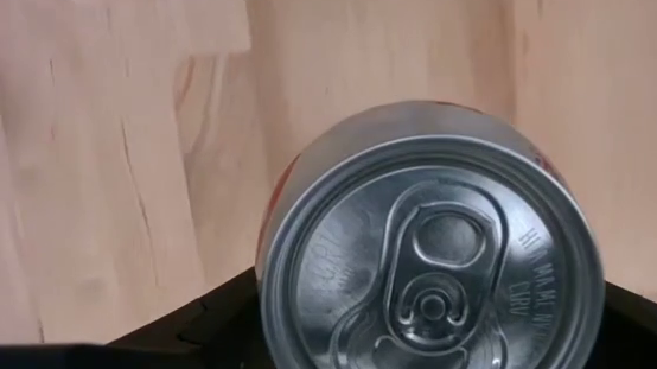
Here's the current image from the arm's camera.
| tool tip to the silver can (millimetres) | 38 |
